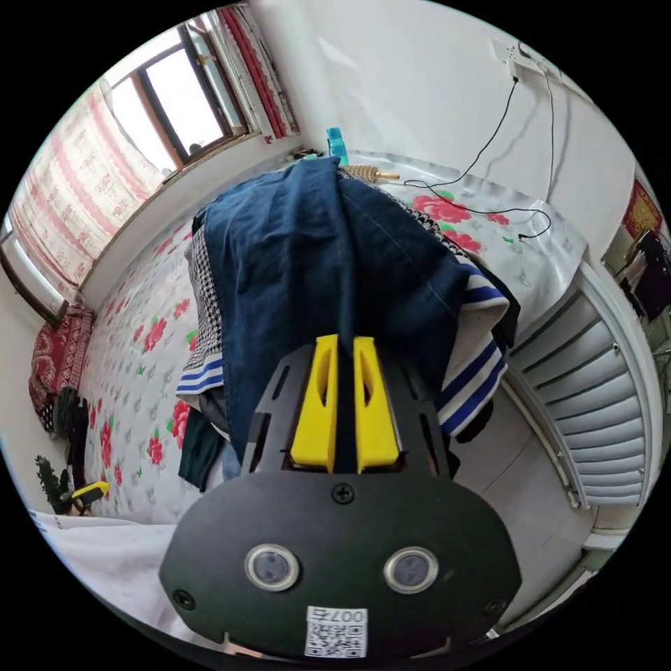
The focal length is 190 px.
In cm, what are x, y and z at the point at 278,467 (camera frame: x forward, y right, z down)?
(5.6, -1.9, 4.1)

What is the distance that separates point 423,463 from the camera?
5.6 cm

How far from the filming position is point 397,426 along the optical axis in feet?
0.23

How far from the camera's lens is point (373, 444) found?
6.3cm

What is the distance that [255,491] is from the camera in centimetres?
4.4

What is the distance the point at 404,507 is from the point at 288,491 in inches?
1.28

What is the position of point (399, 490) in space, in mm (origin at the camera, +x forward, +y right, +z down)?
(44, 18, 41)

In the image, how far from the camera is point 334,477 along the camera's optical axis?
0.159 ft

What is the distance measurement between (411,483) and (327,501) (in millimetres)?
24

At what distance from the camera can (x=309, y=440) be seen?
2.56 inches

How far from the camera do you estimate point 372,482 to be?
0.05m

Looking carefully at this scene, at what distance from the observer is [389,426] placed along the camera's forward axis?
0.07 metres

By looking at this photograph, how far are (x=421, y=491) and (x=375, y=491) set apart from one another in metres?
0.01

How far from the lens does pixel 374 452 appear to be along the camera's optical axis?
0.200 ft

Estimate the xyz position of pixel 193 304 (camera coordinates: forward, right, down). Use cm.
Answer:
(45.6, -39.7, -10.7)
